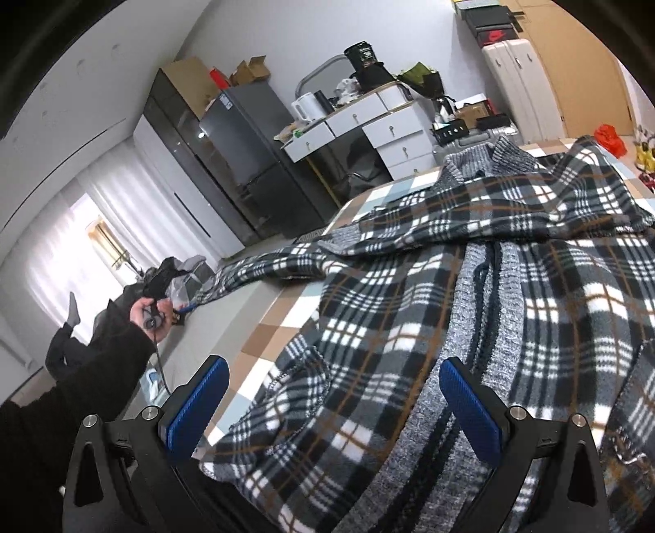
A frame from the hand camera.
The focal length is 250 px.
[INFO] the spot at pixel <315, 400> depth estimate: 21.6 cm
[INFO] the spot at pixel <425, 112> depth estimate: 119.1 cm
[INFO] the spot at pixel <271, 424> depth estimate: 20.7 cm
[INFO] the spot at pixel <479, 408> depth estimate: 7.0 cm
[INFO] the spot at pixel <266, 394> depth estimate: 24.9 cm
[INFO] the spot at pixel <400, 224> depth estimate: 37.2 cm
